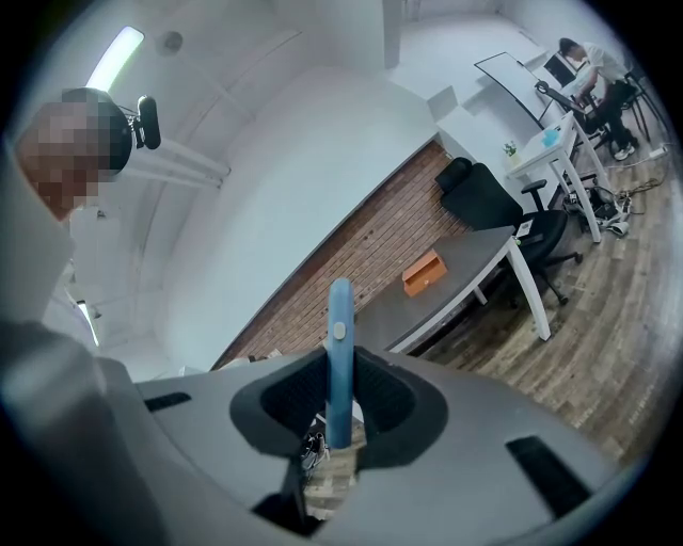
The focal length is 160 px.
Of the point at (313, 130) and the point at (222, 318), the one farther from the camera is the point at (222, 318).
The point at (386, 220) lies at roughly 1.31 m from the camera.
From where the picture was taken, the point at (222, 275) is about 1.55 m away.
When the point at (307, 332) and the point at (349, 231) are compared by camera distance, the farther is the point at (307, 332).
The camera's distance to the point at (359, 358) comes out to 0.09 m.
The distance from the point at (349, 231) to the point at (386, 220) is 0.34 m.
